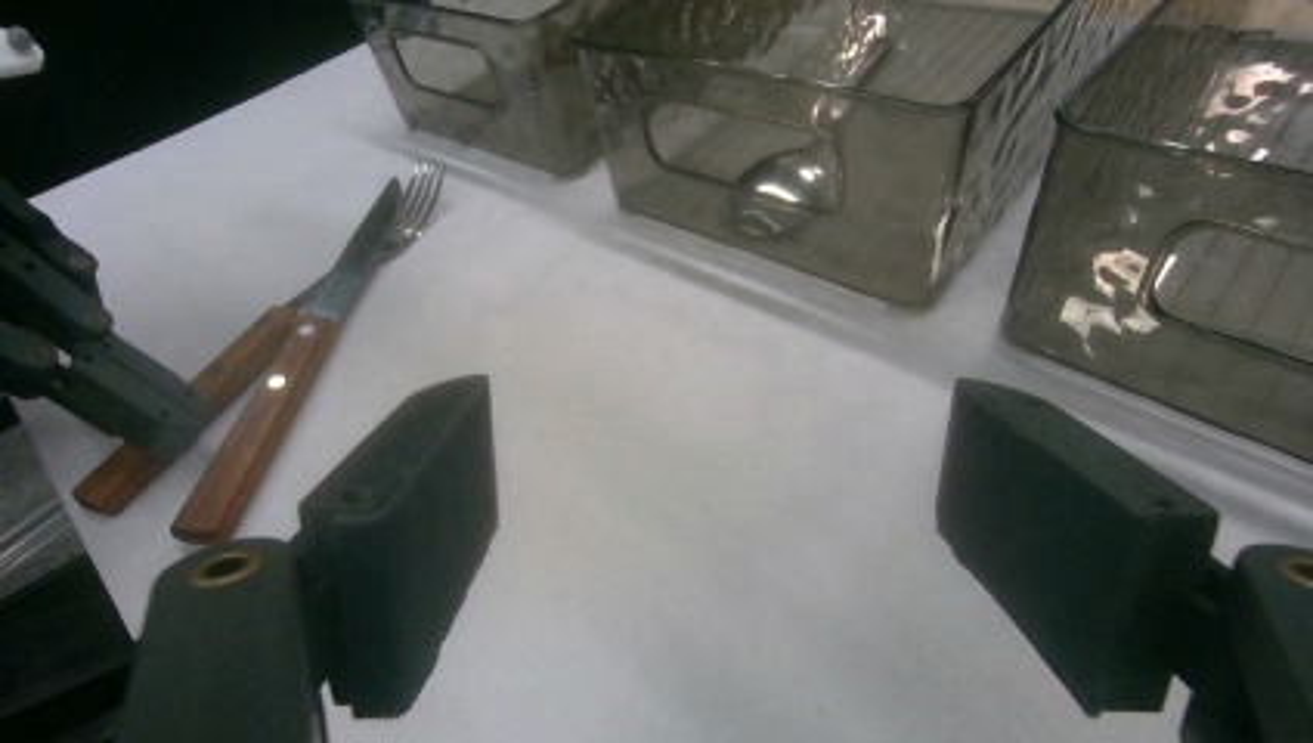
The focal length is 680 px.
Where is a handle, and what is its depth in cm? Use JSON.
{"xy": [212, 512], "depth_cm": 21.4}
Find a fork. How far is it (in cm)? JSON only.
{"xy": [122, 478], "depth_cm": 23.3}
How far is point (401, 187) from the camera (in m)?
0.343
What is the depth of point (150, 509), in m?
0.233
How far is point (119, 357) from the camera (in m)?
0.222
